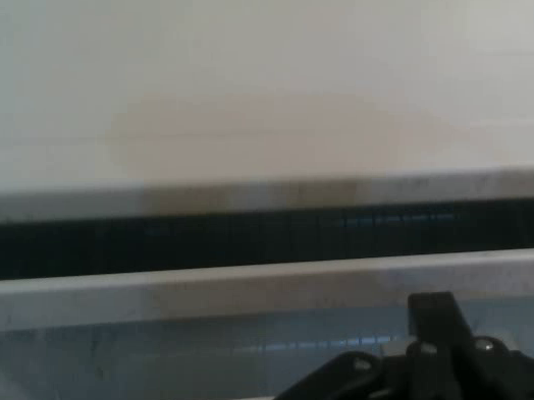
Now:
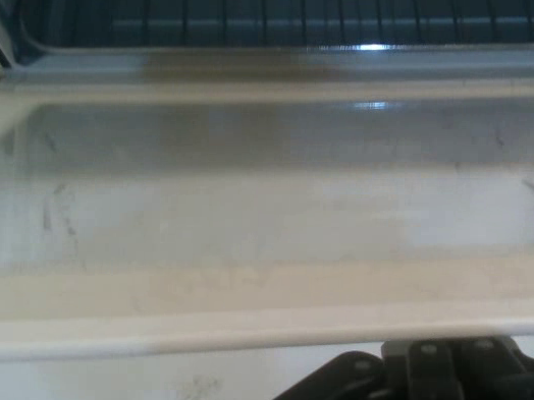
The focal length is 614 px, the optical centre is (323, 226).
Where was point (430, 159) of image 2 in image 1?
out of view
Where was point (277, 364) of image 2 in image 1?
out of view
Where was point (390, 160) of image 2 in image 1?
out of view
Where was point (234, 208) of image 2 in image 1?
out of view
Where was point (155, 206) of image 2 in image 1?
out of view
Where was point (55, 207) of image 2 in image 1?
out of view
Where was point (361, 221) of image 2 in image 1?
out of view
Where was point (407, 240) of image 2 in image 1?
out of view
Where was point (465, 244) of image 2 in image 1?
out of view
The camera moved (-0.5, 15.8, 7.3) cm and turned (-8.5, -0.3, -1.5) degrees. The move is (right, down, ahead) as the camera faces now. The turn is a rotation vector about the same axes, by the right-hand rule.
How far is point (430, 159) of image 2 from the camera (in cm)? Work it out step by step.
Same point in image 1: out of view, so can't triangulate
Depth by eye ≈ 39.9 cm
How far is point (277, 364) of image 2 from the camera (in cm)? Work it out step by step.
Same point in image 1: out of view, so can't triangulate
Depth by eye ≈ 34.2 cm
